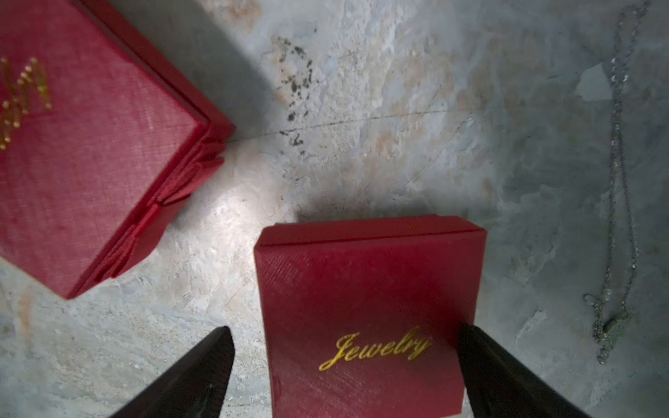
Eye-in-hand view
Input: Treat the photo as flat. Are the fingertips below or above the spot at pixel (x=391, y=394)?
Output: Above.
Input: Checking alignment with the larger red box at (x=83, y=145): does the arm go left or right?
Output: Left.
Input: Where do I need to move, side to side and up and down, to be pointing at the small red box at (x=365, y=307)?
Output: Right: 9mm; up: 17mm.
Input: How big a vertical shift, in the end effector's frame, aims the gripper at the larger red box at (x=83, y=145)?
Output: Up: 72mm.
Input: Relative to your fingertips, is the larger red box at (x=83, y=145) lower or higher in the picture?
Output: Higher.
